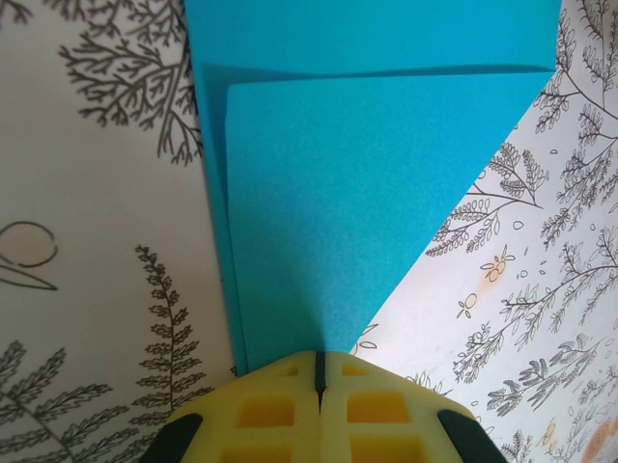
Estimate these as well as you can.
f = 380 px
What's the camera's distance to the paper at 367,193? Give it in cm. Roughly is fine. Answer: 9 cm.
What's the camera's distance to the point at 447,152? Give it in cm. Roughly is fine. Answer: 10 cm.
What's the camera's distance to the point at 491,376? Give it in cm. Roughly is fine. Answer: 15 cm.
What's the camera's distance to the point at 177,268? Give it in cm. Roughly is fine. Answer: 7 cm.
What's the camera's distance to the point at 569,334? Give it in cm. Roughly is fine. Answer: 18 cm.
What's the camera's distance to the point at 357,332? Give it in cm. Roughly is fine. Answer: 10 cm.
